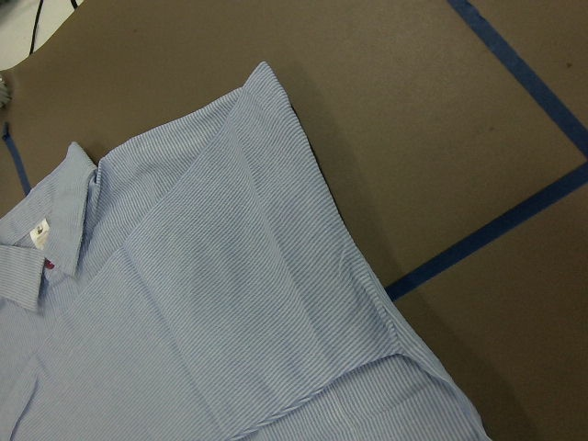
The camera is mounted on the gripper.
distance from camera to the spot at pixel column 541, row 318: 23.9 centimetres.
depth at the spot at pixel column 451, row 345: 25.6 centimetres.
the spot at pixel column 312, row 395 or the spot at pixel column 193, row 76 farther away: The spot at pixel column 193, row 76.
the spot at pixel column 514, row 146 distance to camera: 25.5 centimetres.
